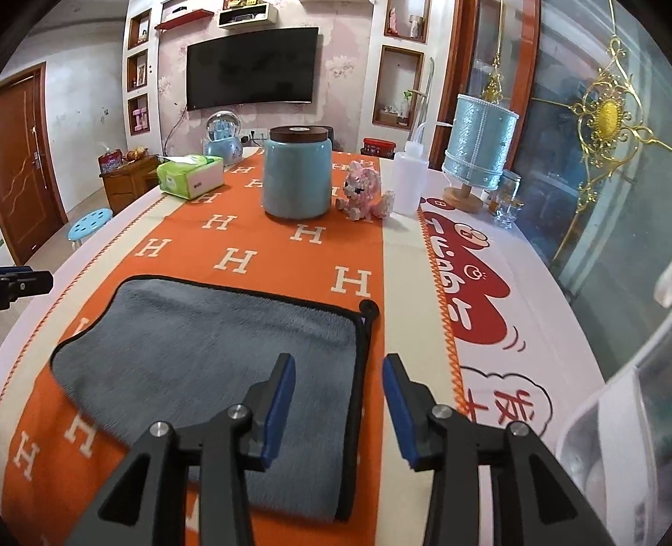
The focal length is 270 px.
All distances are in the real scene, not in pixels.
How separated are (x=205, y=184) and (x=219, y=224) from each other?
154 mm

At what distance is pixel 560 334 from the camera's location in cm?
27.0

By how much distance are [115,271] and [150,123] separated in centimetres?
247.8

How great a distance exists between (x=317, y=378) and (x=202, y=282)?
18.6cm

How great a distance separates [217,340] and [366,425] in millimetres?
145

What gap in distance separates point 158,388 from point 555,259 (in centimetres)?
65.6

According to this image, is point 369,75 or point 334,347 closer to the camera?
point 334,347

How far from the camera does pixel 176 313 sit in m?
0.23

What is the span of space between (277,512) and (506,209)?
642 mm

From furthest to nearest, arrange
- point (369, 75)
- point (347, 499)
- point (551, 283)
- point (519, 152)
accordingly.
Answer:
point (369, 75), point (519, 152), point (551, 283), point (347, 499)

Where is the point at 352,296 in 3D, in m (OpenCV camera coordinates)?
(0.018, 0.026, 0.292)

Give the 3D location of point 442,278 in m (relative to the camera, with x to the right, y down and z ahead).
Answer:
(0.141, 0.005, 0.337)

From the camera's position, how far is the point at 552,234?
1.422 ft

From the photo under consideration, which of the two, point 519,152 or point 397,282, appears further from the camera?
point 519,152

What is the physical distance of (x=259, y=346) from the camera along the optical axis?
0.22 meters

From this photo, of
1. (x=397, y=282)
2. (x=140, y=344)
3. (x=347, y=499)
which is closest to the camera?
(x=347, y=499)

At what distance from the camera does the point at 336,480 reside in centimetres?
12.4

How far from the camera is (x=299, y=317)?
0.25 m

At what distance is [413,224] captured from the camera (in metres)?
0.44

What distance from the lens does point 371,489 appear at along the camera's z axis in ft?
0.46

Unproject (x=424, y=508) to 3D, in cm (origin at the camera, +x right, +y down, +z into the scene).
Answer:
(6.3, 16.5, 12.7)

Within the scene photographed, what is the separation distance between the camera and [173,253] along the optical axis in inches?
12.93

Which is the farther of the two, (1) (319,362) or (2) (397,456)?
(1) (319,362)
